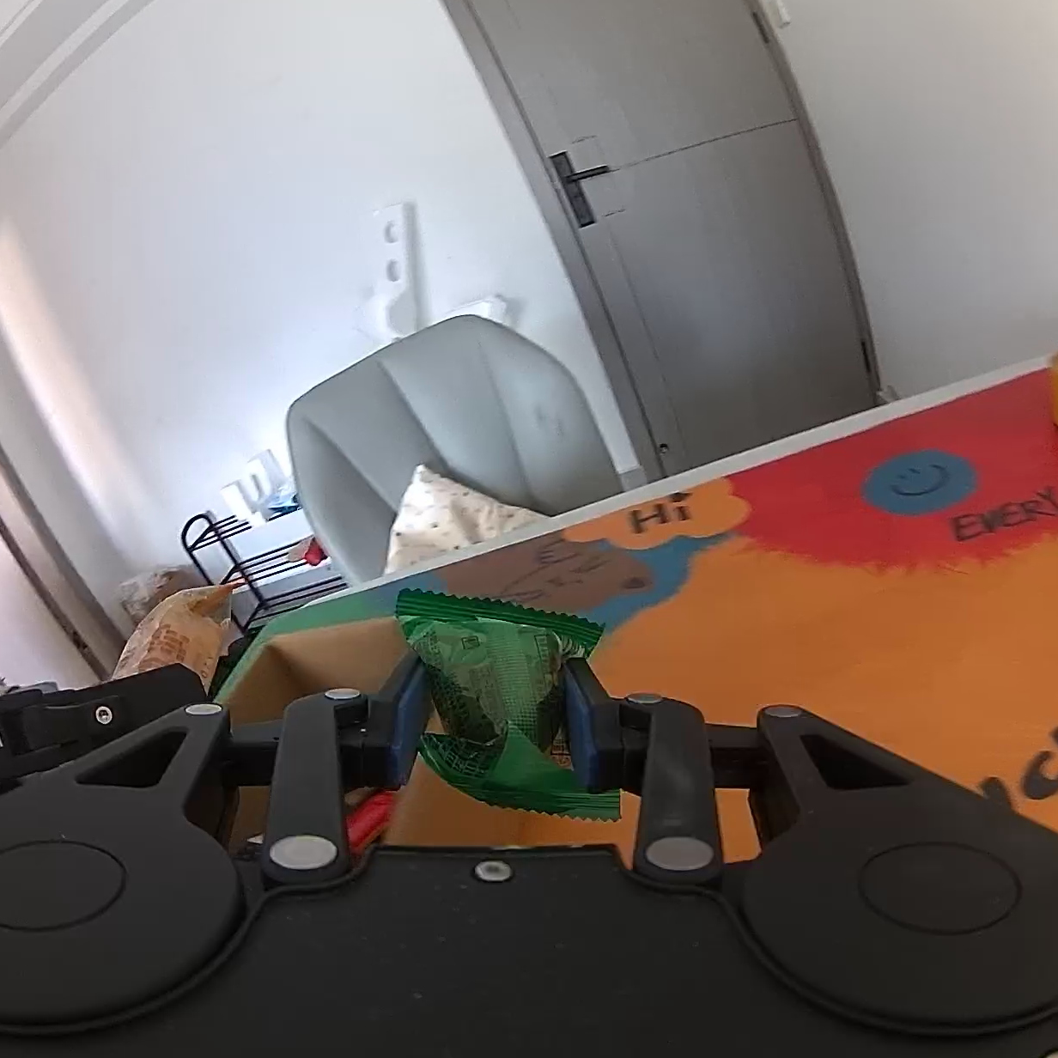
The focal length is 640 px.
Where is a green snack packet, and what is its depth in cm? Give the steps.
Pixel: (491, 655)
Edges: (495, 805), (520, 607)
Size in the image = √((520 − 495)² + (805 − 607)²) = 200 px
Physical size ≈ 4.2 cm
Distance = focal length × physical size ÷ size in the image = 640 × 4.2 ÷ 200 = 13.4 cm
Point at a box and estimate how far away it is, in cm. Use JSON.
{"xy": [348, 655], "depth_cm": 36.7}
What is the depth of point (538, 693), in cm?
12.3
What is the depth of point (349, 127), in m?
1.655
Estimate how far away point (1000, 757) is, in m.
0.210
